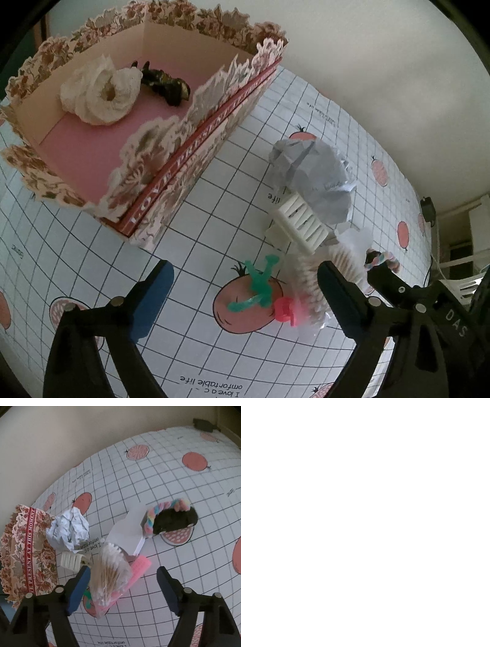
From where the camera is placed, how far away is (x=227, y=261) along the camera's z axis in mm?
173

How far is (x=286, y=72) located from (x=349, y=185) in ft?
1.00

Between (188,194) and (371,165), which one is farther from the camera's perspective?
(371,165)

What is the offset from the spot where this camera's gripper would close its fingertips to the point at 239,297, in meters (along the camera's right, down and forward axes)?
(-0.004, 0.049, 0.036)

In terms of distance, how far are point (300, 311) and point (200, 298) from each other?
92mm

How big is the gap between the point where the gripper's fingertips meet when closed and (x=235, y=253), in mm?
48

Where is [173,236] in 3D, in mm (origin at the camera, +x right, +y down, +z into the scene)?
(-64, 24, 163)

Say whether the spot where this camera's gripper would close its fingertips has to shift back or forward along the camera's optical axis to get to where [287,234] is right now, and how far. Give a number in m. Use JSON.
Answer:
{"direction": "forward", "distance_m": 0.036}

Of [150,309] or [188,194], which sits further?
[188,194]

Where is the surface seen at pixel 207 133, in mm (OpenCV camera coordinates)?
(-22, -49, 110)

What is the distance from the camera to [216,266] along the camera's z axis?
168mm

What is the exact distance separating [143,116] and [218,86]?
0.15 metres

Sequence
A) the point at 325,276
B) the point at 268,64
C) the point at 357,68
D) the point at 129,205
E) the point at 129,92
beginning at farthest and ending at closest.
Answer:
1. the point at 357,68
2. the point at 129,92
3. the point at 268,64
4. the point at 325,276
5. the point at 129,205

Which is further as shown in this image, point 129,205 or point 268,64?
point 268,64

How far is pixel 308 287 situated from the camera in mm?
152

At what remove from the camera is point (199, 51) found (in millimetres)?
180

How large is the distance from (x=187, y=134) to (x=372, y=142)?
0.43m

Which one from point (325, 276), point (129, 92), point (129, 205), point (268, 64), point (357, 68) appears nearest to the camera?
point (129, 205)

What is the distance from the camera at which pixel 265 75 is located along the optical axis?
142 millimetres

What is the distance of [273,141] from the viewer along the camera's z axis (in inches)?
9.16

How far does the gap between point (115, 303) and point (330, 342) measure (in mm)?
245

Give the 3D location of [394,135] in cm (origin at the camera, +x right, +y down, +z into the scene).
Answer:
(41.0, -20.5, 35.9)

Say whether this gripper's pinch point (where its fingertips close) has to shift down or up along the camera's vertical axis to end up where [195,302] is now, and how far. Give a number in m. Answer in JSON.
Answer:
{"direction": "down", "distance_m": 0.048}

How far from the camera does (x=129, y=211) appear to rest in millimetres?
72

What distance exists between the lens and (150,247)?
148mm

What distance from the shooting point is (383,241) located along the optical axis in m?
0.27

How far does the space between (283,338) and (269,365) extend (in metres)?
0.04
